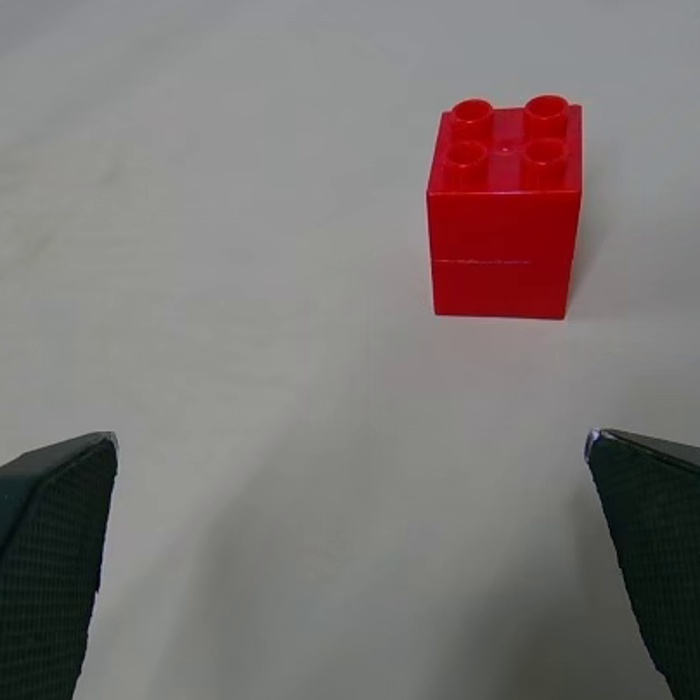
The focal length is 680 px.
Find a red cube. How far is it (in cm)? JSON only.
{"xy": [506, 167], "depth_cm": 13.1}
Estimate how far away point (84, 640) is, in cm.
8.5
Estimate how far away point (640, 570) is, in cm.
8.6
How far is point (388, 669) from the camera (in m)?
0.109
